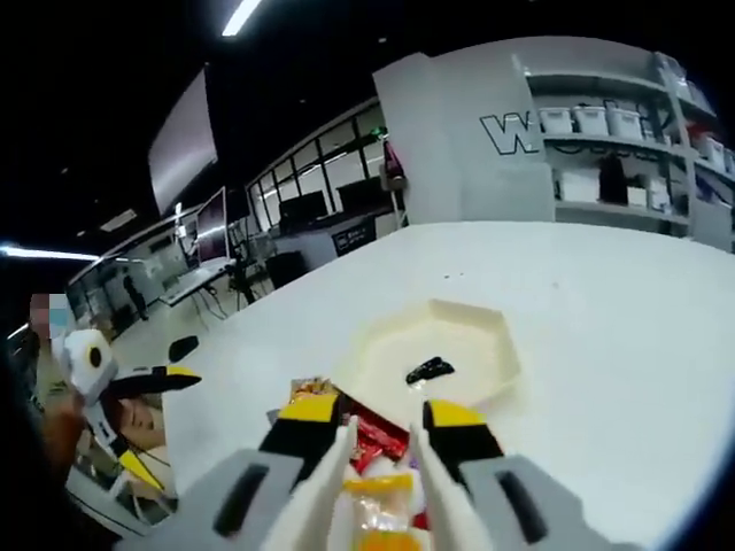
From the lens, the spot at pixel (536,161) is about 68.8 in away.
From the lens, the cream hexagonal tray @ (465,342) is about 11.5 in away.
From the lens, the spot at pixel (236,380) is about 12.6 in away.
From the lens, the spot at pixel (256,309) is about 23.5 in away.
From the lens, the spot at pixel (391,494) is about 5.4 in away.
